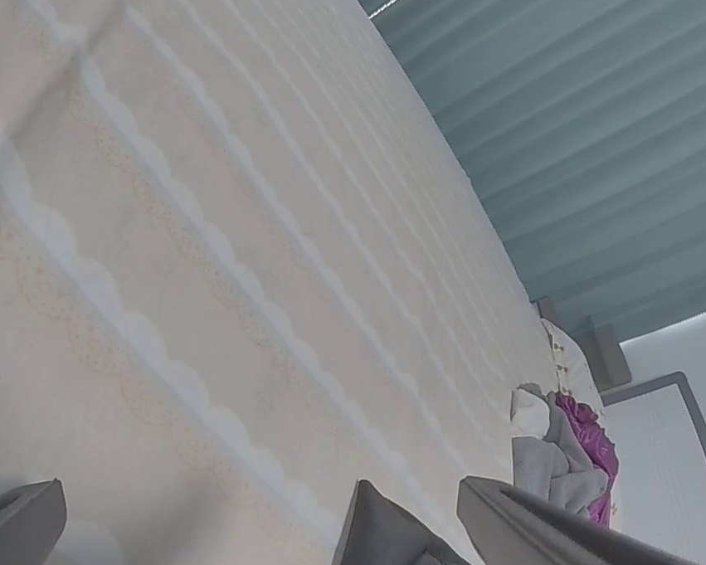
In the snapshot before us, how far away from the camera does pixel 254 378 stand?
211mm

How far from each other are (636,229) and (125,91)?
1867mm

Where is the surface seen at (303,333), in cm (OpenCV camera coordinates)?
(-3.0, 3.2, 26.2)

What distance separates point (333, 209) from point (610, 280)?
1.75 m

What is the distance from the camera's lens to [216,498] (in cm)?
16.4

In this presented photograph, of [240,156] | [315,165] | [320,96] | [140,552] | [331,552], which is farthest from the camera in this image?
[320,96]

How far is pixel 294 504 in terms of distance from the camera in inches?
7.94

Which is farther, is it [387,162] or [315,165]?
[387,162]

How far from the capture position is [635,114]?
1.36 metres

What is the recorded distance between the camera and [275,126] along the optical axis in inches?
13.10

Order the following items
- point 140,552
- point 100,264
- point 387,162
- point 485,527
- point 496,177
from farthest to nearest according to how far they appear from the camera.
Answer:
point 496,177 > point 387,162 > point 100,264 > point 140,552 > point 485,527

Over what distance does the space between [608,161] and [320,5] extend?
4.173 feet

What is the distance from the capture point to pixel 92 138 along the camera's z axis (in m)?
0.17

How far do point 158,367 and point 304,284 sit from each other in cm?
13.3

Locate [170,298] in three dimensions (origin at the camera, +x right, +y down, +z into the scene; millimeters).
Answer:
(-82, 7, 182)

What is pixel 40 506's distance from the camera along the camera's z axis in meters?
0.07

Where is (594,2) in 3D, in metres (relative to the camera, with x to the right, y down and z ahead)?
(0.833, -0.897, 1.205)

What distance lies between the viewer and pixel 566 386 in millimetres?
1293

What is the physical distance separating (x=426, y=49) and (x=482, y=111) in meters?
0.29

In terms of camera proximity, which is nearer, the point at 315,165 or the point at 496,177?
the point at 315,165

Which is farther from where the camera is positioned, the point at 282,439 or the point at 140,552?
the point at 282,439

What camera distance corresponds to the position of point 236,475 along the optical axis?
0.18 metres

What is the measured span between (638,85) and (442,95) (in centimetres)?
69.9
